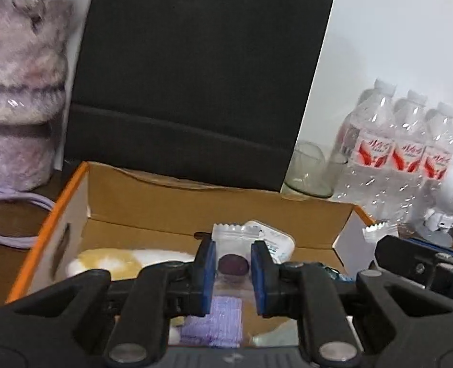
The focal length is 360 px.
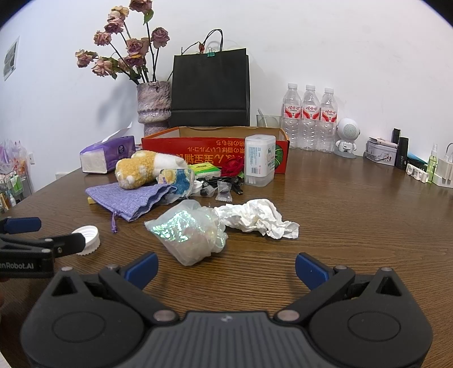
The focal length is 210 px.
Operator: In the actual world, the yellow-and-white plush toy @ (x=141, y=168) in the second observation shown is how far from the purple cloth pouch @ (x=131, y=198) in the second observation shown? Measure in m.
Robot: 0.075
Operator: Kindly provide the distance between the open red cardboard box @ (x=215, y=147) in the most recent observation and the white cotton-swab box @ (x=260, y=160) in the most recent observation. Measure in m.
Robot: 0.121
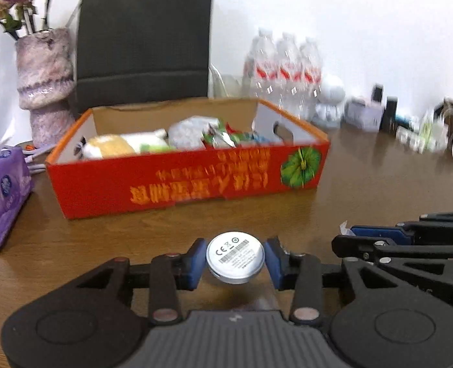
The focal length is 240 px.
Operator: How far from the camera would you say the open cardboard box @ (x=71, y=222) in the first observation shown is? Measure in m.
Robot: 0.317
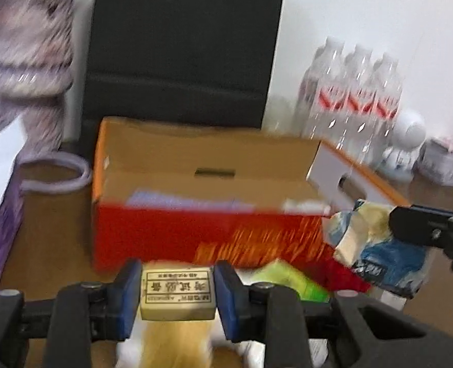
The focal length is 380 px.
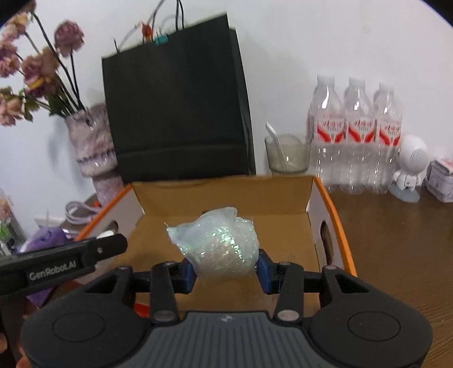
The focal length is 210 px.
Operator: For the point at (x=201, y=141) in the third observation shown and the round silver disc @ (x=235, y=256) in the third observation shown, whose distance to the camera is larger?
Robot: point at (x=201, y=141) in the third observation shown
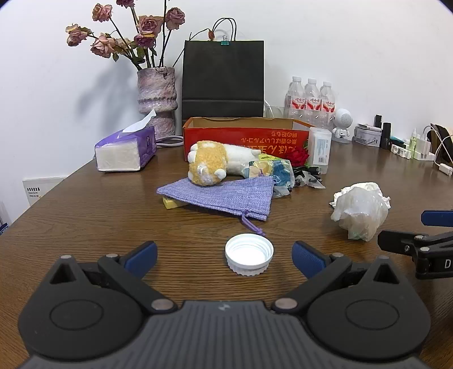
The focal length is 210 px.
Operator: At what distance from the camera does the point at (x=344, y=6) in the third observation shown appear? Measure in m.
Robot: 0.478
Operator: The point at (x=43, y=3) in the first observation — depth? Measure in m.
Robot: 0.305
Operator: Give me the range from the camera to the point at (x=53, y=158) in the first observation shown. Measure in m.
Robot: 0.441
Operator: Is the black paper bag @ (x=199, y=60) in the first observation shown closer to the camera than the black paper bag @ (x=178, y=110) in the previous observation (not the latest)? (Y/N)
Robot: N
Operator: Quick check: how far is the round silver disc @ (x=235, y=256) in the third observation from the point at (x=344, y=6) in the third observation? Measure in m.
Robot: 0.715
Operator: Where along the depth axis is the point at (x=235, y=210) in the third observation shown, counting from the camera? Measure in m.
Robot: 0.264
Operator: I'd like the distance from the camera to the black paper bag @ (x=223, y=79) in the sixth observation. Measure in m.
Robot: 0.583
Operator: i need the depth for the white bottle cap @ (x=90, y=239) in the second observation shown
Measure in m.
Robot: 0.196
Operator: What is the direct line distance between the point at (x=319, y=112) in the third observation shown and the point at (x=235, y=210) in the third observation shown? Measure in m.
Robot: 0.465
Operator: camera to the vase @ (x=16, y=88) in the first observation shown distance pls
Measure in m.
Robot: 0.332
